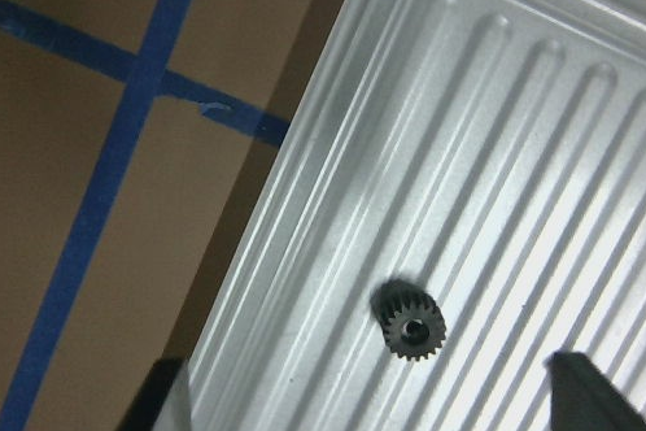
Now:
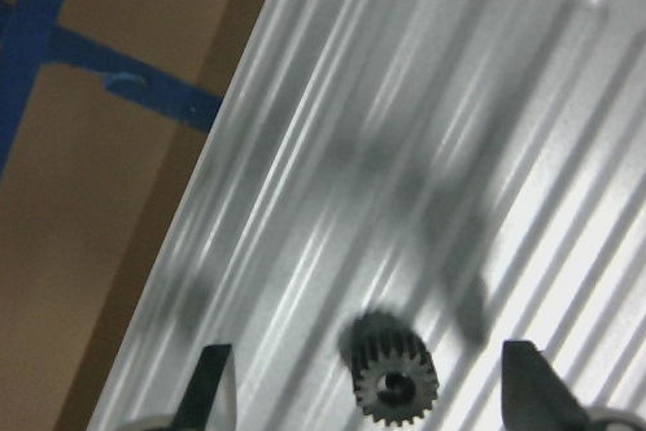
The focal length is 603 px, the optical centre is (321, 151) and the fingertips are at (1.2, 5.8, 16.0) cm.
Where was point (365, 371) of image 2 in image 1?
[392, 319]
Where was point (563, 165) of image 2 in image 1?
[535, 166]
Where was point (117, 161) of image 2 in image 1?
[209, 167]
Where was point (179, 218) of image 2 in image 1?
[256, 212]
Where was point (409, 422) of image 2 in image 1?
[424, 358]
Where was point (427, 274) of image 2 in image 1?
[436, 248]
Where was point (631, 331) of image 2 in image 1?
[589, 290]
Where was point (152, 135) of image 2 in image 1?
[234, 148]
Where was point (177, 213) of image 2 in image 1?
[252, 206]
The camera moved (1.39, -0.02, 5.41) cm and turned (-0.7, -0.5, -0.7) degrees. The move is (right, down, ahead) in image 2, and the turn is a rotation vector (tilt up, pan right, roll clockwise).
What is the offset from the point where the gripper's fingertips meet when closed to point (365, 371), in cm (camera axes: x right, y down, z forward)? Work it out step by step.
Match in image 1: (392, 319)
Lens distortion: small
With the camera's turn undone = (392, 319) rotated by (0.7, 0.5, 0.7) degrees = (395, 312)
Parallax in y = 312 - 371 = -59 px
Pixels from centre = 312 - 151 = 161 px
Depth = (focal length * move down - pixels from centre * move ahead) / parallax = (603 * (-0.02) - 161 * 5.41) / (-59) = (-12.06 - 871.01) / (-59) = -883.07 / (-59) = 15.0 cm
Right of the camera = (x - centre x) * depth / focal length = (365 - 321) * 15.0 / 603 = 1.1 cm
Down from the camera = (y - centre y) * depth / focal length = (371 - 151) * 15.0 / 603 = 5.5 cm
From the fingertips = (right, down, depth) - fingertips = (1.1, 5.5, 15.0) - (1.2, 5.8, 16.0) = (-0.1, -0.3, -1.0) cm
Between the fingers? yes
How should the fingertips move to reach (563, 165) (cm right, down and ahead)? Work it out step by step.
Match in image 1: (535, 166)
Lens distortion: small
With the camera's turn undone = (535, 166) rotated by (0.7, 0.5, 0.7) degrees = (541, 161)
Parallax in x = 541 - 563 = -22 px
Pixels from centre = 541 - 321 = 220 px
Depth = (focal length * move right - pixels from centre * move ahead) / parallax = (603 * 1.39 - 220 * 5.41) / (-22) = (838.17 - 1190.2) / (-22) = -352.03 / (-22) = 16.0 cm
Right of the camera = (x - centre x) * depth / focal length = (563 - 321) * 16.0 / 603 = 6.4 cm
Down from the camera = (y - centre y) * depth / focal length = (165 - 151) * 16.0 / 603 = 0.4 cm
From the fingertips = (right, down, depth) - fingertips = (6.4, 0.4, 16.0) - (1.2, 5.8, 16.0) = (5.2, -5.4, 0.0) cm
Between the fingers? no
